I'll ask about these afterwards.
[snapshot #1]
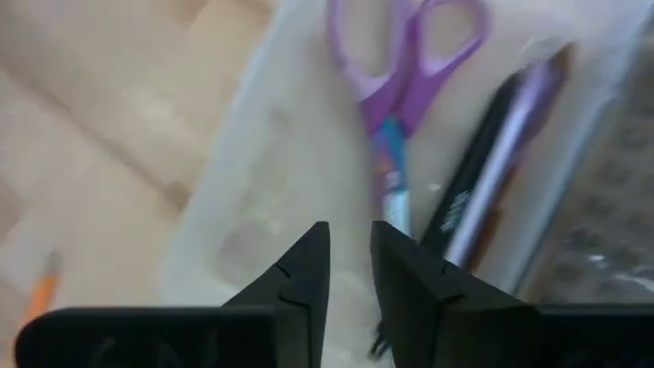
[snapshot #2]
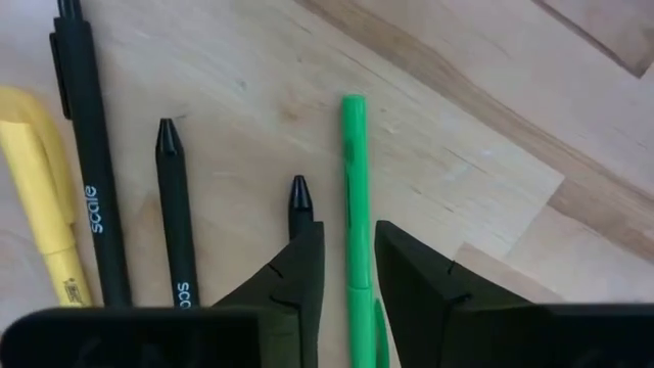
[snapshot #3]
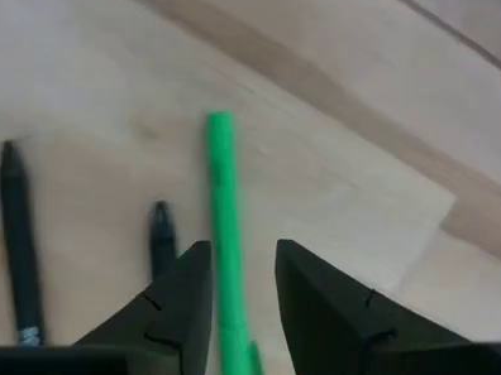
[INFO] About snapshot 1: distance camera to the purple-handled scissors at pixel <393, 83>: 0.16 meters
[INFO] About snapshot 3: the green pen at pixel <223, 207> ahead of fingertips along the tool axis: 0.04 meters
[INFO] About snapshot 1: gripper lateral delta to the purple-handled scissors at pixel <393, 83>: 0.02 meters to the right
